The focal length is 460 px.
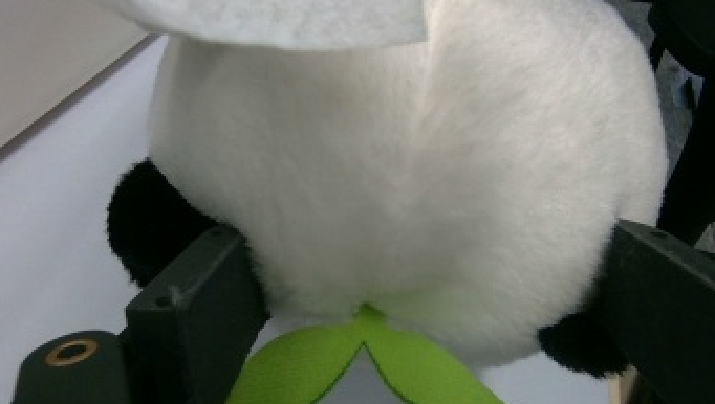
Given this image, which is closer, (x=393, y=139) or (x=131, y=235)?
(x=393, y=139)

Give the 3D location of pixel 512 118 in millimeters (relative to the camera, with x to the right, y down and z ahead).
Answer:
(26, -14, 76)

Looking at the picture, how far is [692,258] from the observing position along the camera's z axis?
74mm

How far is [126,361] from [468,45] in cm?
7.1

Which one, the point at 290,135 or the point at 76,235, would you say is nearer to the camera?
the point at 290,135

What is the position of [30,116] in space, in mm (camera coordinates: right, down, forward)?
(-183, -48, 269)

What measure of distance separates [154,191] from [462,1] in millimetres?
75

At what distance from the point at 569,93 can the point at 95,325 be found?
21.9cm

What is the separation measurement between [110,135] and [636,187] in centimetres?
27.8

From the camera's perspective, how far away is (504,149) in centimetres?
7.6

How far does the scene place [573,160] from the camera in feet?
0.262

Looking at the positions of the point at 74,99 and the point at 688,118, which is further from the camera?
the point at 688,118

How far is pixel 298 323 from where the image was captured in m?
0.097

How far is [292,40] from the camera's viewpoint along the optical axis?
7.0 cm

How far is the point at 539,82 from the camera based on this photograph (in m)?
0.077

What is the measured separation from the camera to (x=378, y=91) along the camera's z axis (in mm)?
75

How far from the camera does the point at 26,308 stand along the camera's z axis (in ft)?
0.715

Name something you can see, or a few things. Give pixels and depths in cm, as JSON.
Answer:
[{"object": "green felt leaf", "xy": [384, 365], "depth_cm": 8.1}]
